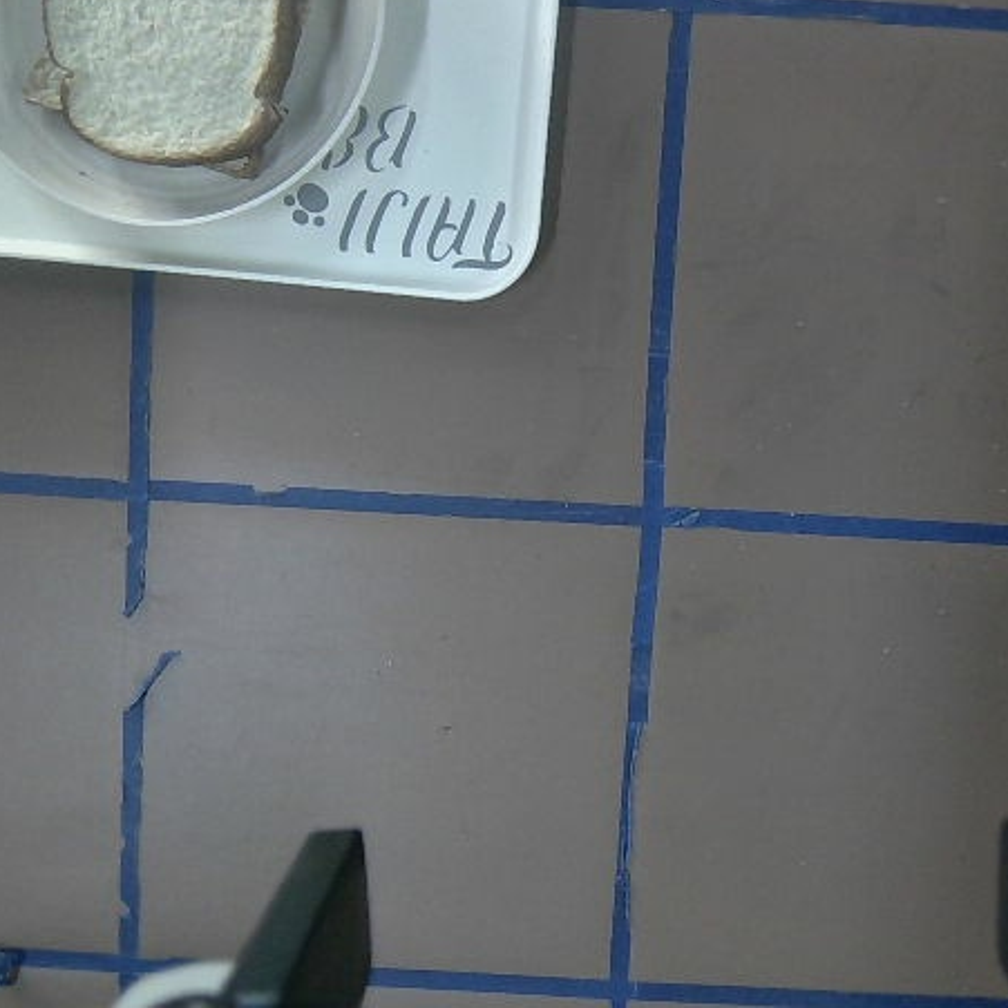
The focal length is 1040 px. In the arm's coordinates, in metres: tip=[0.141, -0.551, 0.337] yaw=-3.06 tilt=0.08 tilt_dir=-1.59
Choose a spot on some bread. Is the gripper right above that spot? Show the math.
Bread: pixel (164, 63)
Spot straight below the gripper: (621, 570)
Error right in the image ~ -0.191 m
Error up in the image ~ 0.228 m
Image right, in the arm's axes = (cos(yaw), sin(yaw)) = (cos(-3.06), sin(-3.06)) = (-0.997, -0.082)
Image up, in the arm's axes = (-sin(yaw), cos(yaw)) = (0.082, -0.997)
Move = error right * image right + error up * image up = -0.191 * (-0.997, -0.082) + 0.228 * (0.082, -0.997) = (0.209, -0.212) m
Target = tip + move = (0.141, -0.551) + (0.209, -0.212) = (0.350, -0.763) m
Length of the move = sqrt(0.209**2 + (-0.212)**2) = 0.298 m
Lined up (within 0.02 m)? 0.298 >= 0.02, so no
